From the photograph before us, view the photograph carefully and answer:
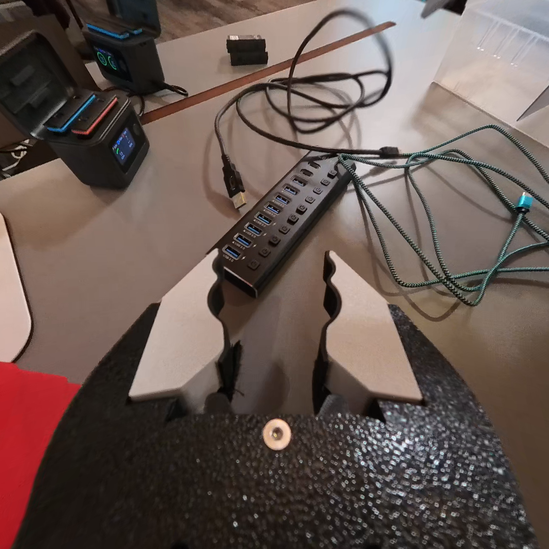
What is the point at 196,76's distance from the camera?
332 millimetres

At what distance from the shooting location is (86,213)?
215 millimetres

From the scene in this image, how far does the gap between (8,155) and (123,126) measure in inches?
6.36

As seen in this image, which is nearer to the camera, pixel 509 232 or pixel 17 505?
pixel 17 505

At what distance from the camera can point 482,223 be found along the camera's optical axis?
9.07 inches

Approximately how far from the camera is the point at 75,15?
5.377 feet

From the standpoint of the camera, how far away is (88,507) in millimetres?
40

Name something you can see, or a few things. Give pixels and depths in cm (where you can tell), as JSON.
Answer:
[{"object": "long black USB hub", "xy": [285, 220], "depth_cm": 19.3}, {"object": "brown strip", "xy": [267, 71], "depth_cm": 34.7}, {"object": "teal braided cable", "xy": [445, 237]}, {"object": "clear plastic box", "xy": [490, 59]}, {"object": "small black block", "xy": [246, 50], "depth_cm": 34.0}, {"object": "black cable", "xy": [326, 98]}]

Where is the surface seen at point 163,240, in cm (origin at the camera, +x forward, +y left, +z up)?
(20.6, 9.9, 3.0)

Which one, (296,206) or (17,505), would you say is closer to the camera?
(17,505)

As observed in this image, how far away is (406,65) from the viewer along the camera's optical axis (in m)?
0.374

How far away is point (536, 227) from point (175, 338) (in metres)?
0.327

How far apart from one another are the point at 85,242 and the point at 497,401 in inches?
13.41

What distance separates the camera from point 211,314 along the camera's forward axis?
86mm

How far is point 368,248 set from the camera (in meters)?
0.211

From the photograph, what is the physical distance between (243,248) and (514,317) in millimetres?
226

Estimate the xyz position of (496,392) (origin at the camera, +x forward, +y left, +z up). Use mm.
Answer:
(161, -155, -82)

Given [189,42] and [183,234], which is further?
[189,42]
